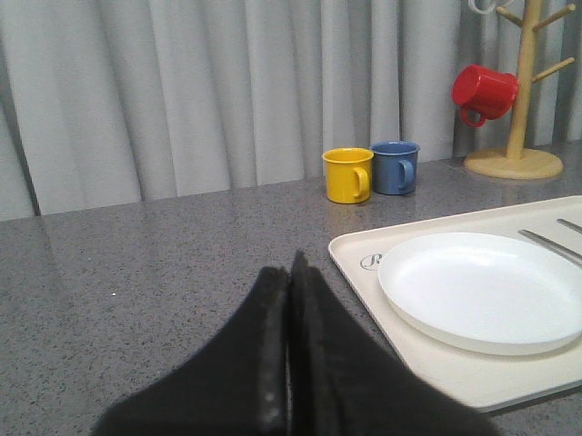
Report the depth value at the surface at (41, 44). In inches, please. 25 inches.
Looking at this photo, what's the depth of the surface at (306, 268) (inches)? 5 inches.
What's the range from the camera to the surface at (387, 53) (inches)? 29 inches.
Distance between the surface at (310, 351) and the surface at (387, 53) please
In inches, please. 28 inches.
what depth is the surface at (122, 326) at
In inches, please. 17 inches.
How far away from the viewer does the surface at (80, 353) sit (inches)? 15 inches.
